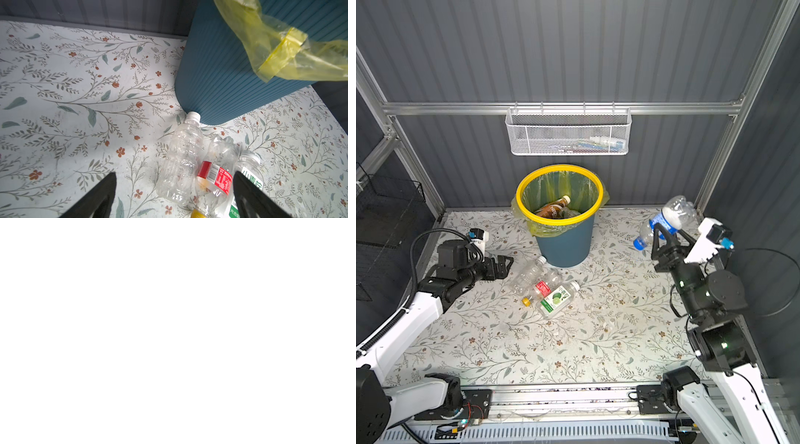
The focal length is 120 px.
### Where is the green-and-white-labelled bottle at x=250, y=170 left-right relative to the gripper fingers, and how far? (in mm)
right by 168

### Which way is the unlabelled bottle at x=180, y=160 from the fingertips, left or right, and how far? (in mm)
right by 14

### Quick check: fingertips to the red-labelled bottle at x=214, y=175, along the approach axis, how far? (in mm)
84

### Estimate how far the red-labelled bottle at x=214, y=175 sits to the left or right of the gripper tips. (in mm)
right by 74

